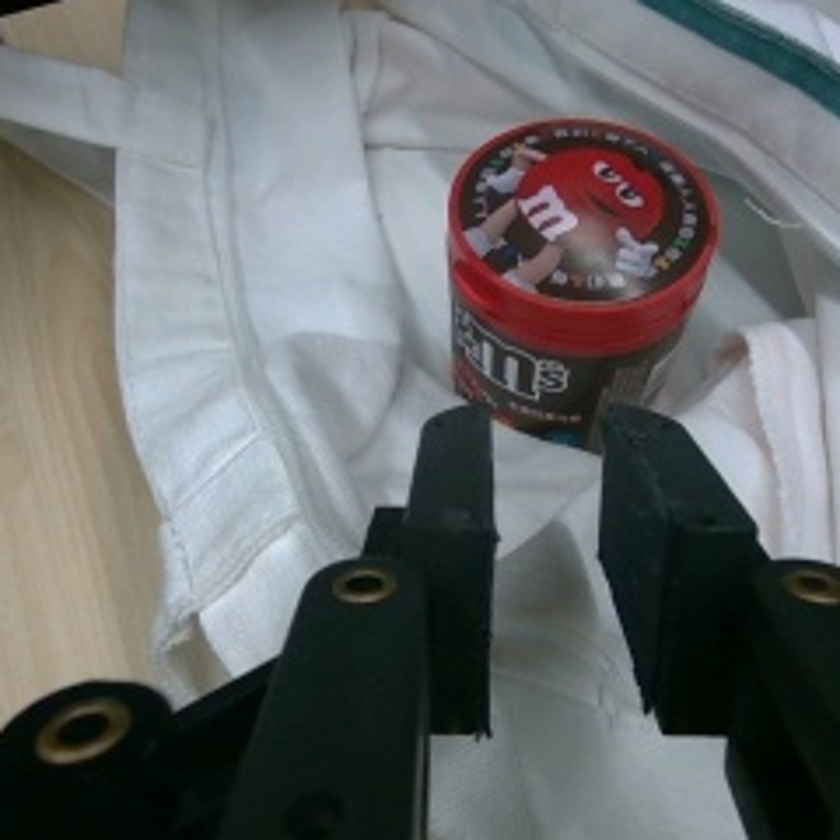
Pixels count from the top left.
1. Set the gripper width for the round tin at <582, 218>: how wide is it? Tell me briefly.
The estimated width of the round tin at <582, 218> is 5.6 cm.
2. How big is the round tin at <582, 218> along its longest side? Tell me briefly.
The longest visible dimension of the round tin at <582, 218> is 8.1 cm.
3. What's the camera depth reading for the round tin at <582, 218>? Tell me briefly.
The depth of the round tin at <582, 218> is 17.5 cm.
